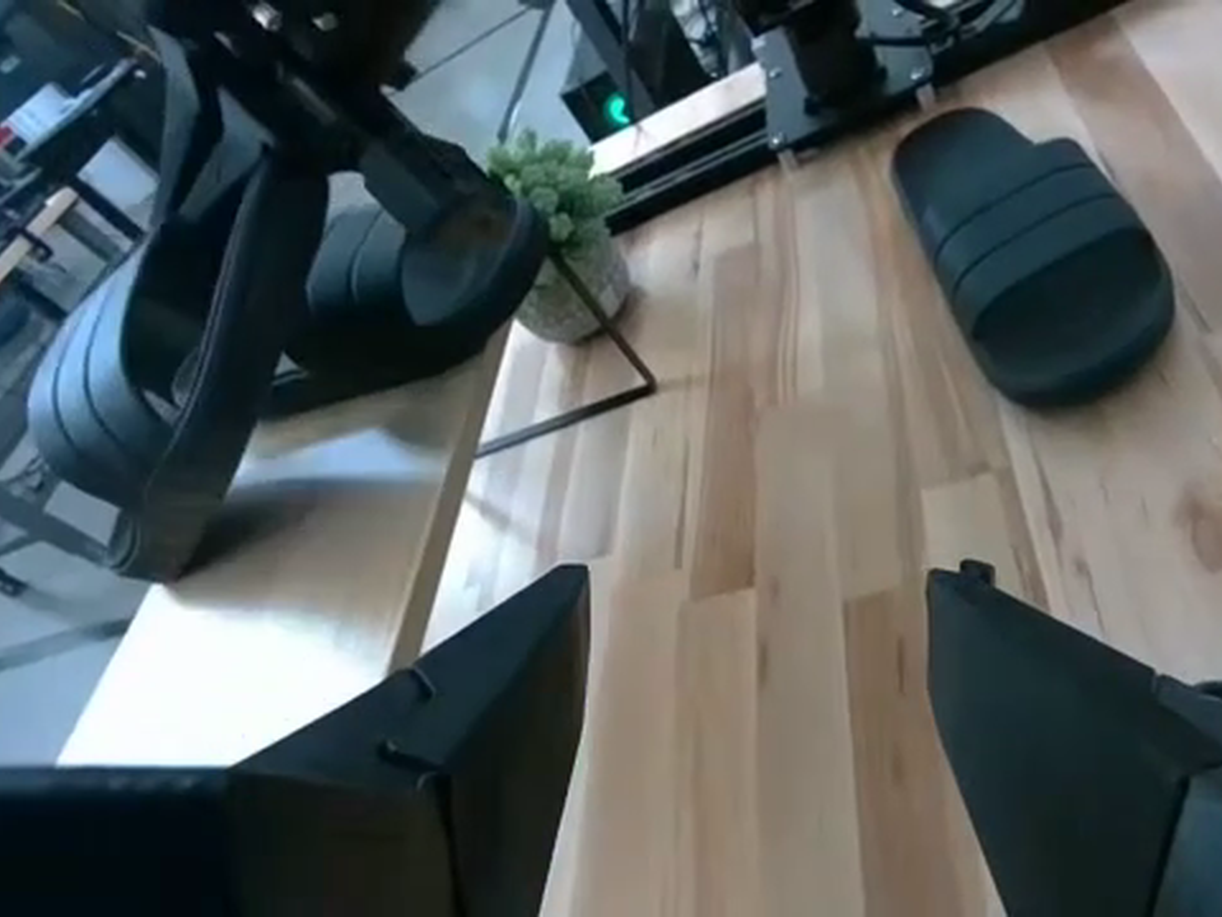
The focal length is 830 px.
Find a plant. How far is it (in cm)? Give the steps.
Position in the image: (546, 166)
Opposite edges: (518, 136), (605, 236)
Size in the image = sqrt((605 - 518)^2 + (236 - 136)^2) = 133 px
Actual size: about 9.1 cm
Distance from the camera = focal length * actual size / size in the image = 830 * 9.1 / 133 = 56.8 cm
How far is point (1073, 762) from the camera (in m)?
0.071
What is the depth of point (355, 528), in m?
0.364
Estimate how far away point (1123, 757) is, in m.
0.064
